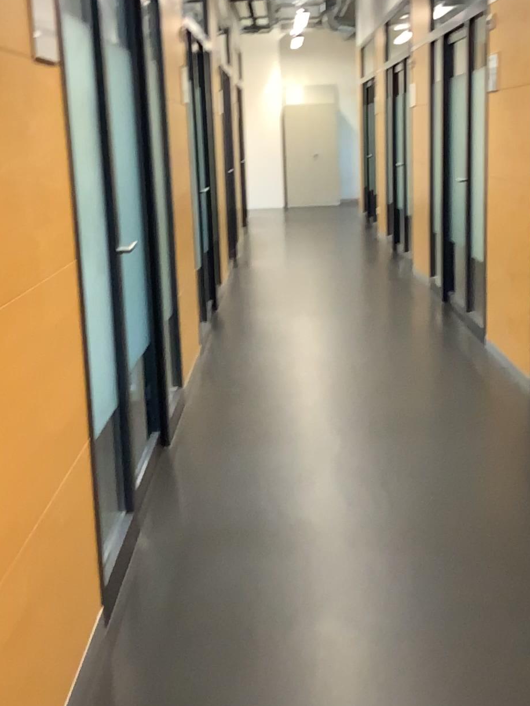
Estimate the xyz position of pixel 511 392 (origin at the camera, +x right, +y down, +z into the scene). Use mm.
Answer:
(1284, 205, 4809)

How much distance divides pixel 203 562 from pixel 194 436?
1297 millimetres

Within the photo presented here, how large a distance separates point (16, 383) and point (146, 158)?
2471 millimetres

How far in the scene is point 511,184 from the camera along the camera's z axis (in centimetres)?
479

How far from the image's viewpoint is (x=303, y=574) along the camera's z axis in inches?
117

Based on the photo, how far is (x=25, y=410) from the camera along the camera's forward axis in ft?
6.50

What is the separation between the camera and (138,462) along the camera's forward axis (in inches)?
151

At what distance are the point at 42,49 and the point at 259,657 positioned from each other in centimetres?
166

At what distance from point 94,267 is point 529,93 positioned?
2.60 meters

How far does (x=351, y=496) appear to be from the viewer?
3.56 metres

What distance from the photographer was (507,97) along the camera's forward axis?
474cm

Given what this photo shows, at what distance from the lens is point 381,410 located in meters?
4.60

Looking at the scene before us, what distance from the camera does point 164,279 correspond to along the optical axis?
4.46m

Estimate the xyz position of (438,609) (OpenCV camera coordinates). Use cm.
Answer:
(50, 74, 273)

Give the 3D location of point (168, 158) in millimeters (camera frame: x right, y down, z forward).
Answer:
(-490, -990, 4649)

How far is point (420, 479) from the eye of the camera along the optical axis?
370 centimetres
